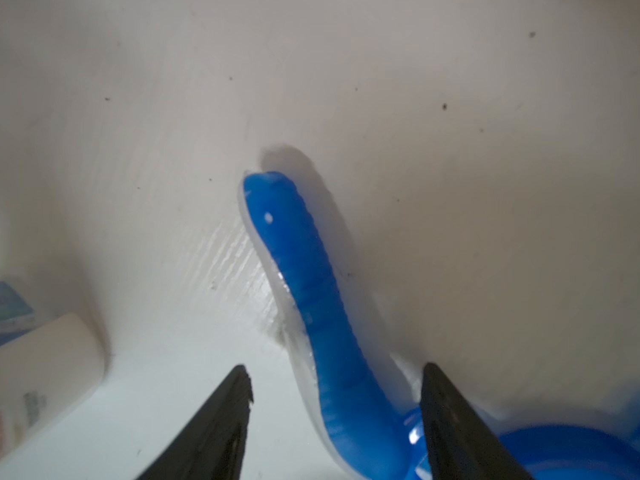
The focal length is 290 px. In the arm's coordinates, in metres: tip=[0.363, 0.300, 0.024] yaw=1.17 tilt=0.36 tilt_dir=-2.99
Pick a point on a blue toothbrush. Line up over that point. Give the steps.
Blue toothbrush: at (303, 269)
Going straight down, the gripper lands at: (332, 382)
Error right in the picture ≈ -0.008 m
Error up in the picture ≈ 0.038 m
Picture right, in the arm's axes = (cos(yaw), sin(yaw)) = (cos(1.17), sin(1.17)) = (0.390, 0.921)
Picture up, in the arm's axes = (-sin(yaw), cos(yaw)) = (-0.921, 0.390)
Move = error right * picture right + error up * picture up = -0.008 * (0.390, 0.921) + 0.038 * (-0.921, 0.390) = (-0.038, 0.007) m
Goal = tip + move = (0.363, 0.300) + (-0.038, 0.007) = (0.325, 0.307) m
Distance to move = sqrt((-0.038)^2 + 0.007^2) = 0.039 m
Lined up to begin with (within 0.02 m)? 0.039 >= 0.02, so no
